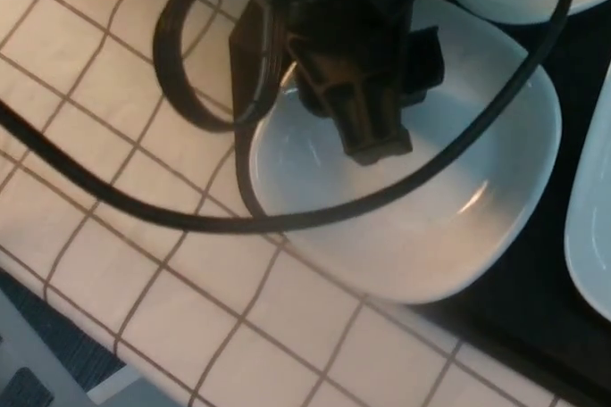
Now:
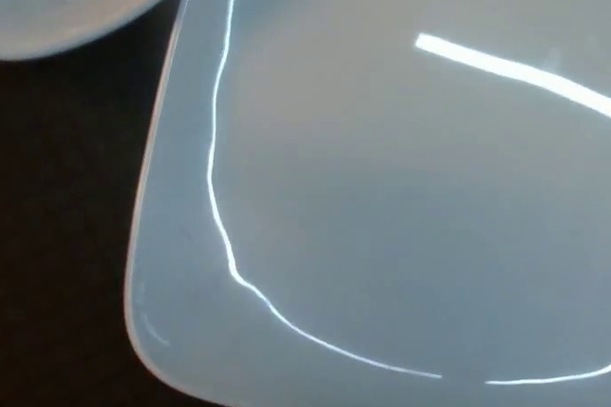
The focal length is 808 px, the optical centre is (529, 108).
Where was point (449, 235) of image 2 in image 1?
out of view
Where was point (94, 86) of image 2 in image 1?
[556, 54]
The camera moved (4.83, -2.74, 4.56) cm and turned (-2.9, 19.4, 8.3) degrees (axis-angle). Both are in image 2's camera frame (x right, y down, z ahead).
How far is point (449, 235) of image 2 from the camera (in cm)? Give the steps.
In image 1: out of view, so can't triangulate
Depth ~ 31.9 cm
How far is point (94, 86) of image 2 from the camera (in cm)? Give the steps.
In image 1: (556, 54)
Lens distortion: small
With the camera's turn undone = (556, 54) rotated by (2.9, -19.4, -8.3) degrees = (263, 26)
Disparity in x = 263 - 94 = 169 px
Pixels from centre = 263 - 529 = -266 px
Depth = (focal length * move right - pixels from centre * move ahead) / disparity = (808 * 4.83 - (-266) * 4.56) / 169 = (3902.64 - (-1212.96)) / 169 = 5115.6 / 169 = 30.3 cm
